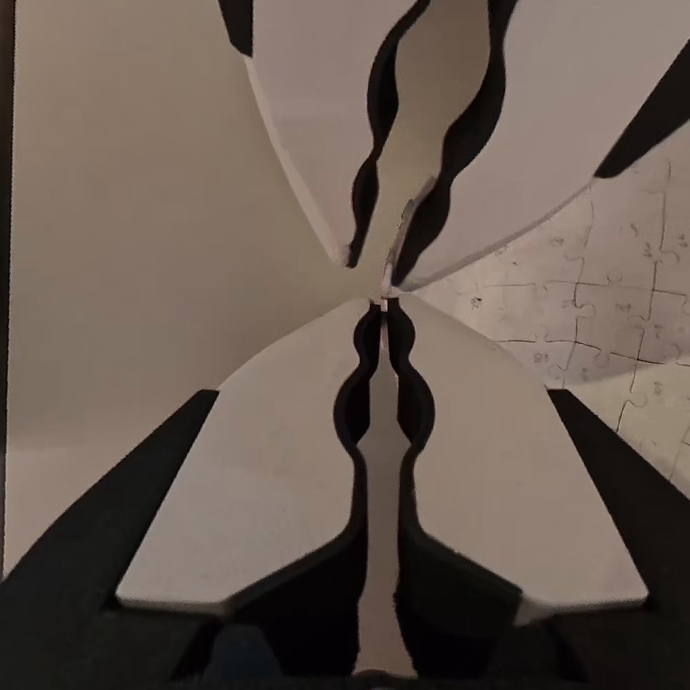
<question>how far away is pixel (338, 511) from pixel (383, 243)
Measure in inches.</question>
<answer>7.6 in.</answer>
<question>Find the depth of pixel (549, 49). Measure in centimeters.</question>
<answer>8.0 cm.</answer>
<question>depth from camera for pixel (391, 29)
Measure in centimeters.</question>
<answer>8.5 cm.</answer>
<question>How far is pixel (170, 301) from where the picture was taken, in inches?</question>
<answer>11.4 in.</answer>
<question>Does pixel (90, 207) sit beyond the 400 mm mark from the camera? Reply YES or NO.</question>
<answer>NO.</answer>
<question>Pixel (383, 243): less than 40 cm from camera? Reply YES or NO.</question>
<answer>YES.</answer>
